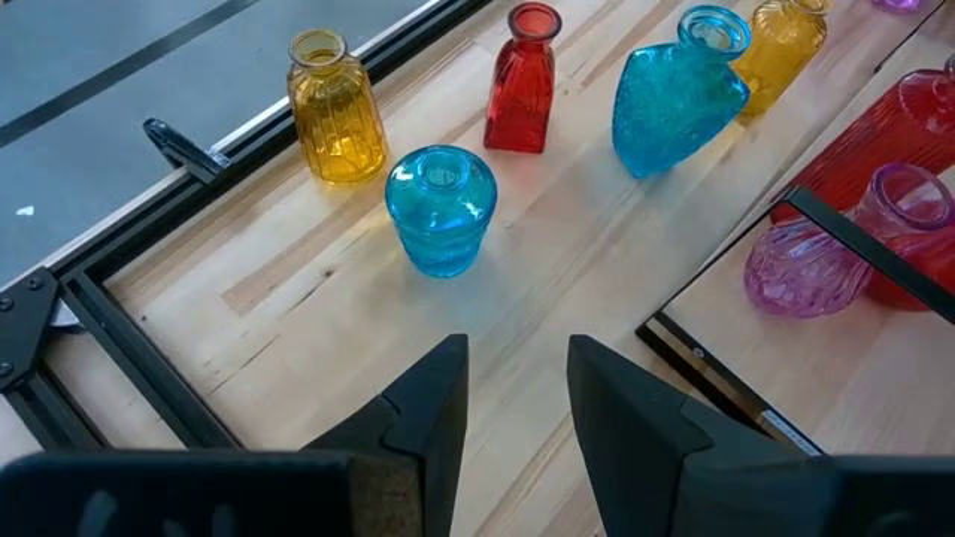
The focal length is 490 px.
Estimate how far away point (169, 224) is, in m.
0.36
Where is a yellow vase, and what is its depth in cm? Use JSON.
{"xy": [339, 127], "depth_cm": 33.8}
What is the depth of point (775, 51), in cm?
39.1
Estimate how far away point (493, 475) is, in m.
0.31
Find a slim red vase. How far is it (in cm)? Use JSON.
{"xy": [523, 87], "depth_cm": 35.7}
